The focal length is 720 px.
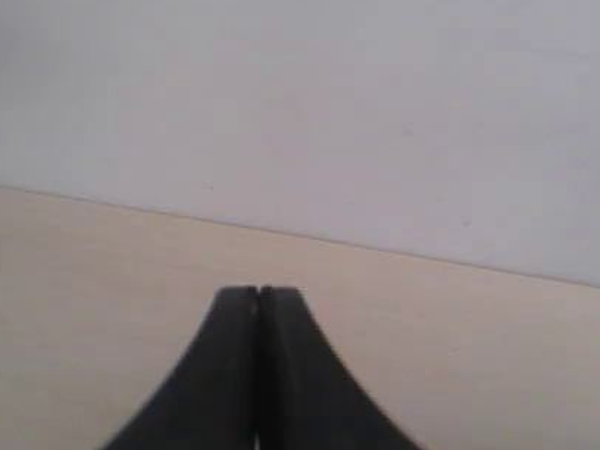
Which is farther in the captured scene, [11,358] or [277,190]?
[277,190]

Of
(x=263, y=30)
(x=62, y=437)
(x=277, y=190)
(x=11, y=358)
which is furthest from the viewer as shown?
(x=277, y=190)

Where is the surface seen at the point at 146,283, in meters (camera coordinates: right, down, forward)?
(-0.125, 0.047, 0.591)

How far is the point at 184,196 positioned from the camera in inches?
27.86

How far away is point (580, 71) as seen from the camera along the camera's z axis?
2.139 feet

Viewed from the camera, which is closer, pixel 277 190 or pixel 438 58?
pixel 438 58

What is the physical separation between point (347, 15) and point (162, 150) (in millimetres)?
216

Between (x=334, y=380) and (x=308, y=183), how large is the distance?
61.5cm

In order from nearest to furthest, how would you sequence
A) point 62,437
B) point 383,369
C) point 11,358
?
point 62,437 → point 11,358 → point 383,369

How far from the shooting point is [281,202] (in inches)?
28.03

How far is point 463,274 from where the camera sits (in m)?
0.722

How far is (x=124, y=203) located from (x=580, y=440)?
439mm

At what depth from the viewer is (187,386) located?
87mm

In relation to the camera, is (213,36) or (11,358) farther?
(213,36)

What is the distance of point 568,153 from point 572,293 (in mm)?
139

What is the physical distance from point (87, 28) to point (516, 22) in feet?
1.242

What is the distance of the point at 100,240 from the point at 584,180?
452mm

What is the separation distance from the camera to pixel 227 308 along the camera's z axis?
10.8 cm

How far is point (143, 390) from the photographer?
0.474 metres

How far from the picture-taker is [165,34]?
629 mm

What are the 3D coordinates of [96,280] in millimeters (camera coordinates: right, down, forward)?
(-163, 44, 580)

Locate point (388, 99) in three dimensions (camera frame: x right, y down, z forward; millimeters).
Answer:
(82, -115, 662)

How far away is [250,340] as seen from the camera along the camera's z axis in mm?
98
